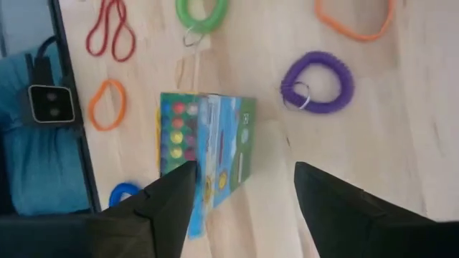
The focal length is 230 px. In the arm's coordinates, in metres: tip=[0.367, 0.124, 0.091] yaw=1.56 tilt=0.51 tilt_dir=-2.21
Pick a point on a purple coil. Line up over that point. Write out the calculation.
Purple coil: at (318, 57)
Spot straight below the gripper: (287, 145)
Gap right in the image ≈ 0.023 m
Gap up in the image ≈ 0.070 m
Image right, in the arm's axes = (cos(yaw), sin(yaw)) = (cos(1.56), sin(1.56)) = (0.011, 1.000)
Image up, in the arm's axes = (-sin(yaw), cos(yaw)) = (-1.000, 0.011)
Move = gap right × image right + gap up × image up = 0.023 × (0.011, 1.000) + 0.070 × (-1.000, 0.011) = (-0.070, 0.024) m
New position = tip + move = (0.367, 0.124) + (-0.070, 0.024) = (0.297, 0.148) m
Distance to move = √((-0.070)² + 0.024²) = 0.074 m
Already lined up (within 0.02 m)? 0.074 ≥ 0.02, so no
